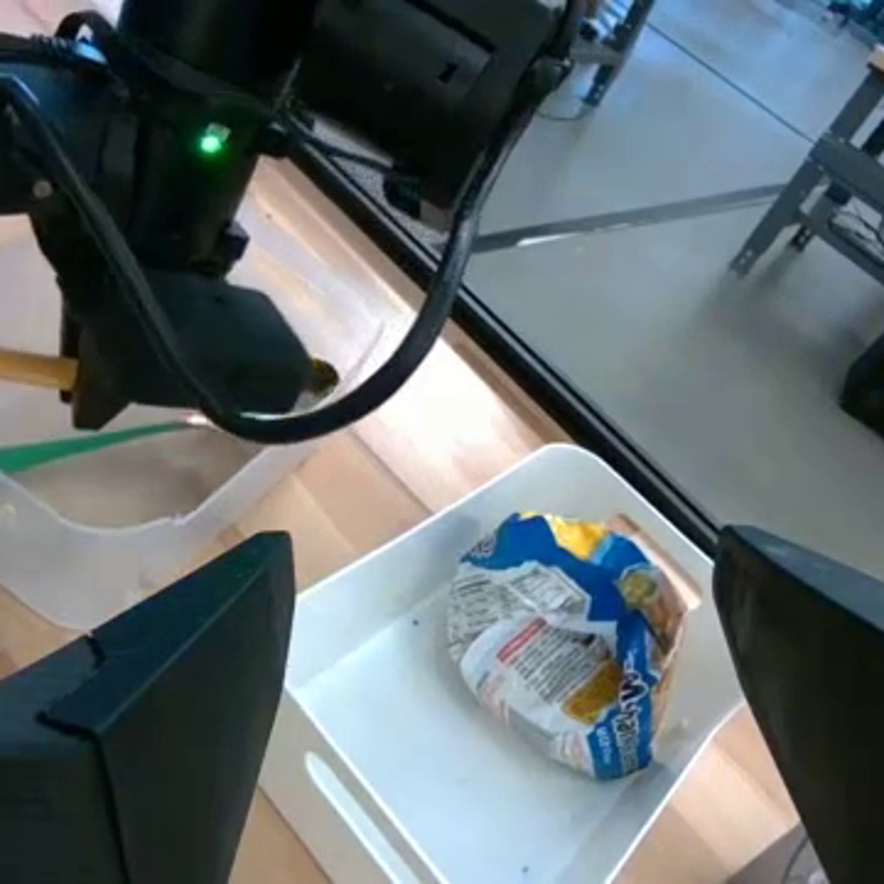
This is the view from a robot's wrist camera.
**Question:** Which side of the crinkled snack packet seen at 553,634 would I tap, left or right as seen in the image, to move it closer to the green utensil seen at 69,450?
**Answer:** right

**Question:** When the wrist drifts right in the image from above the crinkled snack packet seen at 553,634, is it going away from or toward the green utensil seen at 69,450?
**Answer:** away from

**Question:** In standard image coordinates, where y grows downward, which of the crinkled snack packet seen at 553,634 or the green utensil seen at 69,450 has the smaller y value?
**Answer:** the green utensil

